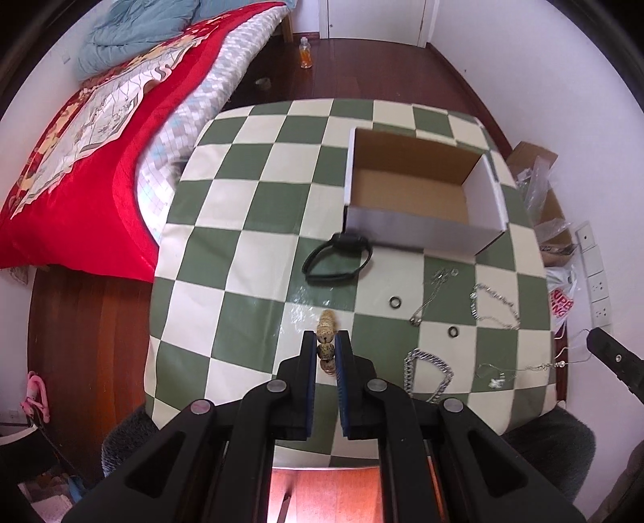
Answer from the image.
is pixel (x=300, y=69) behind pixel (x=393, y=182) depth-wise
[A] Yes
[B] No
[A] Yes
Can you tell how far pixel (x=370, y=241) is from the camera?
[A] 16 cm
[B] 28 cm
[B] 28 cm
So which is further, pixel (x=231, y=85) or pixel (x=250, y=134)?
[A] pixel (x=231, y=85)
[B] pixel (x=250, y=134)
[A] pixel (x=231, y=85)
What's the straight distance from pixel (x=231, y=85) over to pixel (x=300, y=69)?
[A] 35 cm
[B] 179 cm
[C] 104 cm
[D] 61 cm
[C] 104 cm
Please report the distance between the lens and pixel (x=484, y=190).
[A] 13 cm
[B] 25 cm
[B] 25 cm
